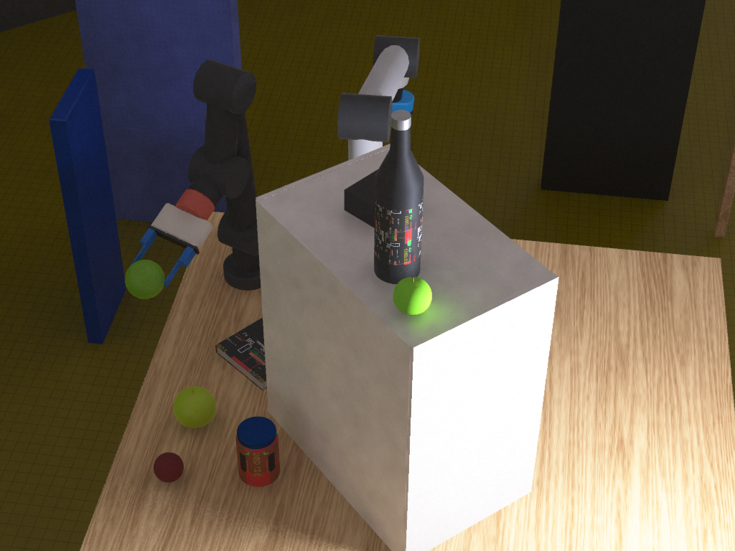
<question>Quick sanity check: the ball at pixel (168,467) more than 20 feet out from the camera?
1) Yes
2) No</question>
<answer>2)</answer>
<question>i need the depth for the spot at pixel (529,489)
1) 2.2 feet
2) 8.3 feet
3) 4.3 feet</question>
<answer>2)</answer>
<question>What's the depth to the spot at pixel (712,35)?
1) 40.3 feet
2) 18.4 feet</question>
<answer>2)</answer>
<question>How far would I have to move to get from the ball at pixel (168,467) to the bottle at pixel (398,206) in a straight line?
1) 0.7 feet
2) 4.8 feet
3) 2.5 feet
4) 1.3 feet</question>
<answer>3)</answer>
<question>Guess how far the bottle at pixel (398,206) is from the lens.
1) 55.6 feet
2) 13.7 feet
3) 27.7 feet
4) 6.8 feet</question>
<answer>4)</answer>
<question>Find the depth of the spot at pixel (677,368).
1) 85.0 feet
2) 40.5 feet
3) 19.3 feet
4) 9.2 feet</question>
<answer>4)</answer>
